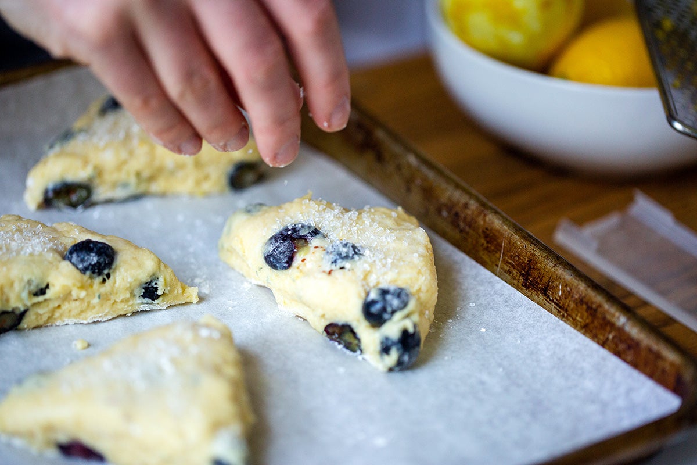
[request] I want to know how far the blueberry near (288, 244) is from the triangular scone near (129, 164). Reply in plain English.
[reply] The actual distance between the blueberry near (288, 244) and the triangular scone near (129, 164) is close to 82 mm.
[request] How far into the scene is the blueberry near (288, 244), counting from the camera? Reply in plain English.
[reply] Relative to the camera, the blueberry near (288, 244) sits at a depth of 323 mm.
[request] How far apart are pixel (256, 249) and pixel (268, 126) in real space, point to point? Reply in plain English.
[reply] Going straight from pixel (256, 249) to pixel (268, 126) covers 66 mm.
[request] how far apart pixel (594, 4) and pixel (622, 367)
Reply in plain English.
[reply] A string stretched from pixel (594, 4) to pixel (622, 367) would measure 169 mm.
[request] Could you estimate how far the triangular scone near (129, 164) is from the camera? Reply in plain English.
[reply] The distance from the camera to the triangular scone near (129, 164) is 370 mm.
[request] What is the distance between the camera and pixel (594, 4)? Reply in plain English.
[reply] The depth at pixel (594, 4) is 404 mm.
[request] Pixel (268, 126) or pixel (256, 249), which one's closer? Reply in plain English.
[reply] Measured from the camera, the closer of pixel (256, 249) and pixel (268, 126) is pixel (268, 126).
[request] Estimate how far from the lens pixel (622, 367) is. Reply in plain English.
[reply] From where the picture was taken, pixel (622, 367) is about 298 mm away.
